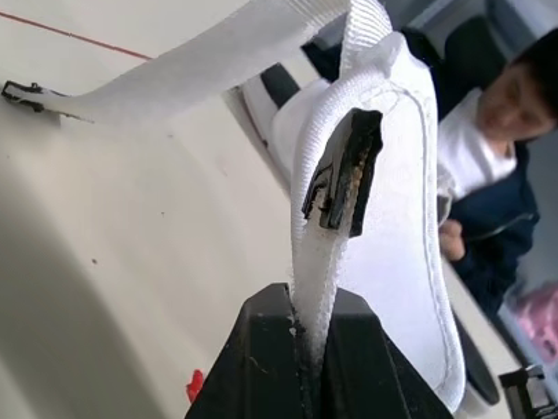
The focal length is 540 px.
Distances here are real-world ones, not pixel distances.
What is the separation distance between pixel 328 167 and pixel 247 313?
0.075 ft

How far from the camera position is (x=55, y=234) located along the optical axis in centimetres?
14.3

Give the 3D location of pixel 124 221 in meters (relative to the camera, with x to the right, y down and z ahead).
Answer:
(-0.049, 0.004, 0.172)

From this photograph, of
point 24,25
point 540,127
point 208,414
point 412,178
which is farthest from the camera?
point 540,127

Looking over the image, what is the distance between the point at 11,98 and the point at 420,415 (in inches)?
5.96

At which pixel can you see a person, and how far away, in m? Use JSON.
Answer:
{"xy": [502, 161], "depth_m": 1.202}

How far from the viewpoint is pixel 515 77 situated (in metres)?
1.114

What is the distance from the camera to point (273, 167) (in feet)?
1.096

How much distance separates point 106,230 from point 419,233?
0.298 ft

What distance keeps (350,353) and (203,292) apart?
121 mm

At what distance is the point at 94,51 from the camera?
0.232 m

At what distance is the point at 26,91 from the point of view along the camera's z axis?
0.165m

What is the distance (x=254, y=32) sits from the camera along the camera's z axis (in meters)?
0.122

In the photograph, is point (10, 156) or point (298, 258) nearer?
point (298, 258)

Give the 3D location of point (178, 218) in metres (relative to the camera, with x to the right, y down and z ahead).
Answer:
(-0.037, 0.004, 0.201)

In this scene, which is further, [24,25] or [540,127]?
[540,127]

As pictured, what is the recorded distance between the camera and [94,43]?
0.237 metres

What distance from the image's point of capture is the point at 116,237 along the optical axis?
0.164m
